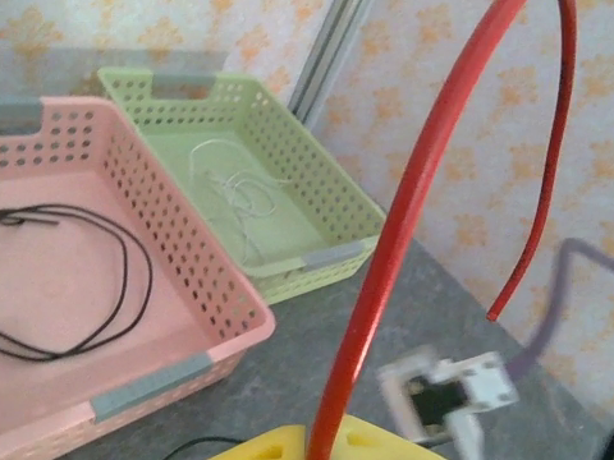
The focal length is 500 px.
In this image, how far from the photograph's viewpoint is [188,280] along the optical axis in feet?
1.486

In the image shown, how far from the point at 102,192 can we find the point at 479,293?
0.515m

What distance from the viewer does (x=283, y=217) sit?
1.978 ft

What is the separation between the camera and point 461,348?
572 mm

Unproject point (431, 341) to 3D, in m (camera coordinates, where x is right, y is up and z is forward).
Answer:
(0.141, -0.127, 0.559)

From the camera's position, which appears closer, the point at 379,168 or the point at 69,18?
the point at 69,18

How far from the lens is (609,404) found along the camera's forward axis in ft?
2.056

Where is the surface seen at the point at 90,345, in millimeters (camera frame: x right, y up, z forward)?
(-167, -89, 383)

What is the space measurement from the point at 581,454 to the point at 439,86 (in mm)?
484

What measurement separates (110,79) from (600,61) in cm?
52.9

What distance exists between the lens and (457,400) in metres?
0.202

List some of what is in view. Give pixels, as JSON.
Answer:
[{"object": "red cable", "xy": [424, 182]}, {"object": "black cable", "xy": [40, 271]}, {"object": "whitish cable", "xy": [237, 188]}]

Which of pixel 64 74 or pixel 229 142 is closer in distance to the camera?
pixel 64 74

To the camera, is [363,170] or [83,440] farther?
[363,170]

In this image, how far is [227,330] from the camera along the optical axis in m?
0.416

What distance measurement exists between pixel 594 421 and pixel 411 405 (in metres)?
0.496

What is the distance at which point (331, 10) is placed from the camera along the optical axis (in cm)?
74.4

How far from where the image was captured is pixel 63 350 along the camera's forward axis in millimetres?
377
